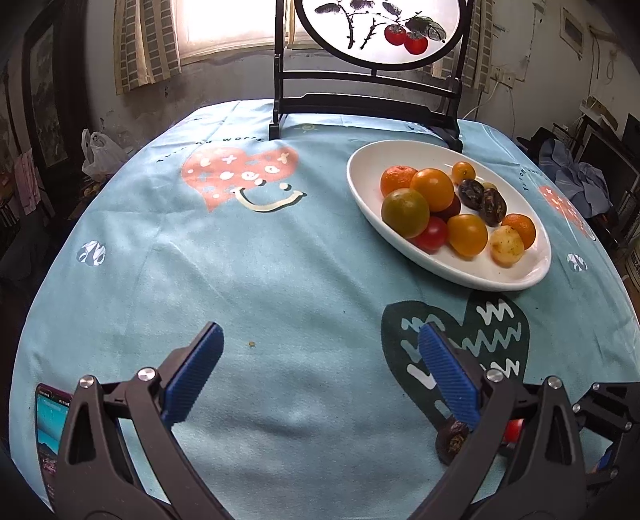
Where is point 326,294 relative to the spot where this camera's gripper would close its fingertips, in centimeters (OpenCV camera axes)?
(0.5, -0.5, 4.9)

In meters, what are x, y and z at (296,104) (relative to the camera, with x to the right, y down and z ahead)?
(-0.043, -0.276, 0.394)

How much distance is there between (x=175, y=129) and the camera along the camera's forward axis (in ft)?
1.320

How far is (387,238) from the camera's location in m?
0.189

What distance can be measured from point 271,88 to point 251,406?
1098 mm

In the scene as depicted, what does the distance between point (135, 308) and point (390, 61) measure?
1.658 ft

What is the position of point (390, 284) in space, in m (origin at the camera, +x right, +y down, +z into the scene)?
(0.055, 0.024, 0.187)

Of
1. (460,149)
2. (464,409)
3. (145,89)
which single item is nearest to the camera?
(464,409)

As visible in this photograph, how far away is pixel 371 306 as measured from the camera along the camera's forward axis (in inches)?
6.71

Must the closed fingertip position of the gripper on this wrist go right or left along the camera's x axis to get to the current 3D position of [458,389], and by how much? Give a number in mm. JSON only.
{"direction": "right", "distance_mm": 50}

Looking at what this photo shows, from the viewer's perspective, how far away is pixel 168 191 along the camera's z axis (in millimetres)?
249

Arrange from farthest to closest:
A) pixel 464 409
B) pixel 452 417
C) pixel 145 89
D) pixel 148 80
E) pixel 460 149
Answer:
pixel 145 89, pixel 148 80, pixel 460 149, pixel 452 417, pixel 464 409

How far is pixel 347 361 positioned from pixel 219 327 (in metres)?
0.086

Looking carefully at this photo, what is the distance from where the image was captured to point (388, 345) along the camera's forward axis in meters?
0.154

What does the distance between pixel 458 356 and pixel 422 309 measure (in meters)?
0.098

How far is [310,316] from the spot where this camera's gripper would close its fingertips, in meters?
0.039

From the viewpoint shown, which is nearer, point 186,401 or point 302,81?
point 186,401

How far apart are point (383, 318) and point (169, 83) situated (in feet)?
4.162

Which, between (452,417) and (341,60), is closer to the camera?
(452,417)

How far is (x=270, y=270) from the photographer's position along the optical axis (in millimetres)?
192

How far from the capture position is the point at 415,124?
49.1 cm

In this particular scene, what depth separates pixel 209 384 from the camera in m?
0.130

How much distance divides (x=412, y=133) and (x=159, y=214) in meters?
0.453

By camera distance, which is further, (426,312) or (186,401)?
(426,312)

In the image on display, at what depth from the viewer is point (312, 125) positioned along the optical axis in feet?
1.332

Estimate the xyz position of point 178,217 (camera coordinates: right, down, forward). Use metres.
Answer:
(-0.148, -0.038, 0.226)

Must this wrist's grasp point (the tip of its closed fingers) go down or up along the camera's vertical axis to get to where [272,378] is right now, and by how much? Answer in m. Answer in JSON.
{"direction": "down", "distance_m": 0.043}
